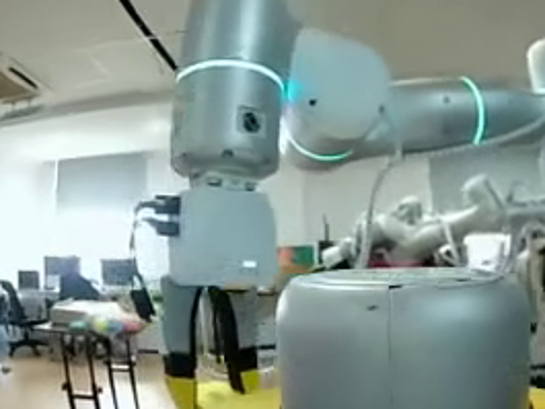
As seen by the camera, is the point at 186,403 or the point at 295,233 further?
the point at 295,233

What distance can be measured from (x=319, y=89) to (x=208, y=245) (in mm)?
168

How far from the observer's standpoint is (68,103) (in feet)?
13.571

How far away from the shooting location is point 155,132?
4682mm

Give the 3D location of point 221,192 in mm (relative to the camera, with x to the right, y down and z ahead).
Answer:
(-41, -9, 340)

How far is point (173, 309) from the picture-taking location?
1.159 ft

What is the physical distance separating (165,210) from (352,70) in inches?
8.09

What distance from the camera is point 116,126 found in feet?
14.828

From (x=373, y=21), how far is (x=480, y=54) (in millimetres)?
1025

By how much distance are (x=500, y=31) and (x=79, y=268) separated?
479.5cm

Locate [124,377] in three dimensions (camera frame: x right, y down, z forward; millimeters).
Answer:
(-1378, 1432, 3442)

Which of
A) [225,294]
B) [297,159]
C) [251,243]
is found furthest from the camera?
[297,159]

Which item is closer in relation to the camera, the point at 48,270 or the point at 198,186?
the point at 198,186

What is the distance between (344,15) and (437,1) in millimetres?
640

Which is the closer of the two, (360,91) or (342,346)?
(342,346)

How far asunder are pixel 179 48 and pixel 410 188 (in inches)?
109.96

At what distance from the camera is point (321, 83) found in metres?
0.380

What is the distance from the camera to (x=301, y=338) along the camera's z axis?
77 mm

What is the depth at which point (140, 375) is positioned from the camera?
383.2cm

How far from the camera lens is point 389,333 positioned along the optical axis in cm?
6.6

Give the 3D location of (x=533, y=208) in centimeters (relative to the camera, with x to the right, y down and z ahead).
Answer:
(110.5, 1.8, 162.0)

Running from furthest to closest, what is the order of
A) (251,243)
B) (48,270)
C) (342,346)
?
(48,270) → (251,243) → (342,346)

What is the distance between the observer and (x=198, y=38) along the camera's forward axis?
35.7 cm
